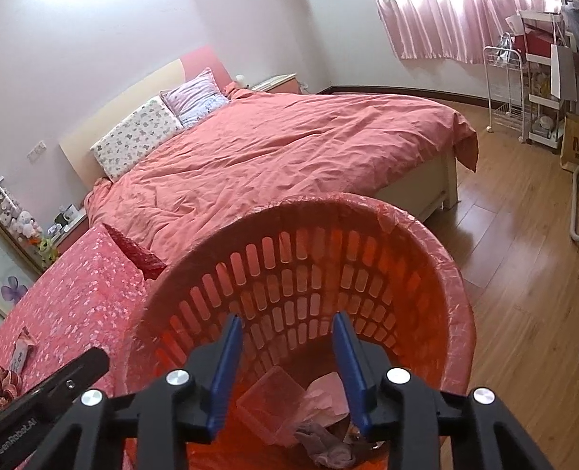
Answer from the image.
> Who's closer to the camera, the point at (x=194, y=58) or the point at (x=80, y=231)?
point at (x=80, y=231)
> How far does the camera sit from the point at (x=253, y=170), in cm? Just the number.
99.6
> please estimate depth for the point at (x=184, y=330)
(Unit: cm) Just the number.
28.2
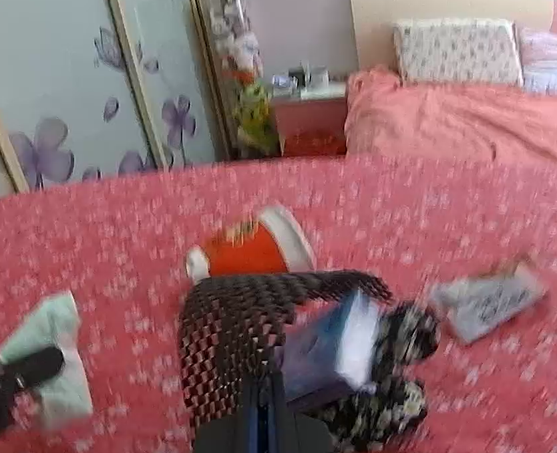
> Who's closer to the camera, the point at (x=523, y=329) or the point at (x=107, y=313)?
point at (x=523, y=329)
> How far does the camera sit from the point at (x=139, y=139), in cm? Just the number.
174.4
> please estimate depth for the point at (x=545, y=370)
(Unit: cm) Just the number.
20.7
